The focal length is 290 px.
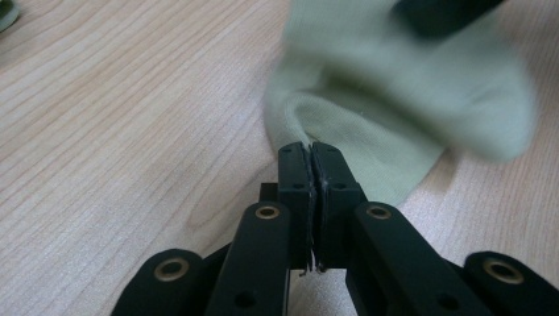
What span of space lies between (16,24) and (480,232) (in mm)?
227

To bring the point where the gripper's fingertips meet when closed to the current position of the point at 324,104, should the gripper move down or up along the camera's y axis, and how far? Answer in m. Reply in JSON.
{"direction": "up", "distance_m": 0.028}

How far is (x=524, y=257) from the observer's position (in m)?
0.108

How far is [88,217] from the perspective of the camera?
10.2cm

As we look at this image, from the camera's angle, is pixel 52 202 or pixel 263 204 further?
pixel 52 202

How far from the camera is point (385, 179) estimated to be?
0.102 meters

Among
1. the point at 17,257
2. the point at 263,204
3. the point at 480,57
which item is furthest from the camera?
the point at 480,57

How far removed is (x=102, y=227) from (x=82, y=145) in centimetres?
3.6

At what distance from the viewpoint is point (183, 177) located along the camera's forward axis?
11.1 centimetres

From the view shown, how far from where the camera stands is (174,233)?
10.2cm

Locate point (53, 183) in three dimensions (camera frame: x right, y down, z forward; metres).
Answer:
(-0.084, 0.009, 0.106)

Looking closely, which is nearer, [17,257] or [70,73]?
[17,257]

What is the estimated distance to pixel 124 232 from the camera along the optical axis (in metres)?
0.100

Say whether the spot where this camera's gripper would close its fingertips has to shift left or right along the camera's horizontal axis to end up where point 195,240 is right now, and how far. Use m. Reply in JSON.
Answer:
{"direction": "left", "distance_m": 0.039}

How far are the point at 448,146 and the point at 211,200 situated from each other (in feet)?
0.326

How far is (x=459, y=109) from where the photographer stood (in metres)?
0.113

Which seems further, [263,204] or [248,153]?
[248,153]

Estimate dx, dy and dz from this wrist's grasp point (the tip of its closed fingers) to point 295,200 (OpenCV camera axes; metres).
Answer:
(-0.005, 0.004, -0.039)

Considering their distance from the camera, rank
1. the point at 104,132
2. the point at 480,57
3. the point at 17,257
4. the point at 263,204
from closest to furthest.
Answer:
1. the point at 263,204
2. the point at 17,257
3. the point at 104,132
4. the point at 480,57

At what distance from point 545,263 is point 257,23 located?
0.538ft

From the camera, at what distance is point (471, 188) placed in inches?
4.69

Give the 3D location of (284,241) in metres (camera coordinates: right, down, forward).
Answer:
(0.001, 0.018, 0.060)

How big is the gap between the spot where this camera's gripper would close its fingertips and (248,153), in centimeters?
2.5

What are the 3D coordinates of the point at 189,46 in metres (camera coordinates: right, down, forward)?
(-0.044, -0.055, 0.140)

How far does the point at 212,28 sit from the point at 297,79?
60 millimetres

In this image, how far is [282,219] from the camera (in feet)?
0.221
